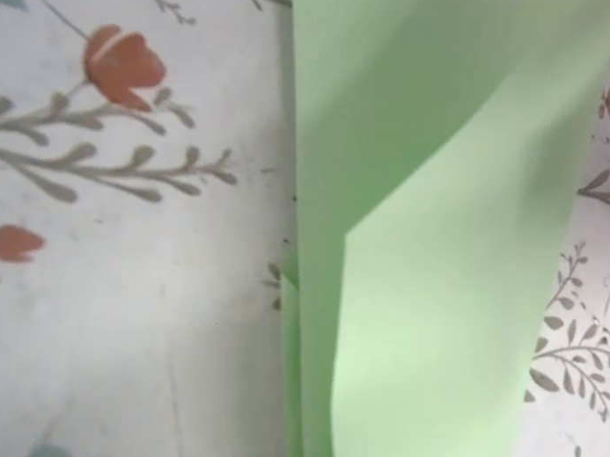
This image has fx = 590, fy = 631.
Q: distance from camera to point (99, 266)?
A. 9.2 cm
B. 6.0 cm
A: A
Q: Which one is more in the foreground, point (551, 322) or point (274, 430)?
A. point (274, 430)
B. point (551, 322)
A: A
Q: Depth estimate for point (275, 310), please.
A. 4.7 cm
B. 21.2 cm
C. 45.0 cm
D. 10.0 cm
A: D
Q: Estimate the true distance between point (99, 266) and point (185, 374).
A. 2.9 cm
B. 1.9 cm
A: B
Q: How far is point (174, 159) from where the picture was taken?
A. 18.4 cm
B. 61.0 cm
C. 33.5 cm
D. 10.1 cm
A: D
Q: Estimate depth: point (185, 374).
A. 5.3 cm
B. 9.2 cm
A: B
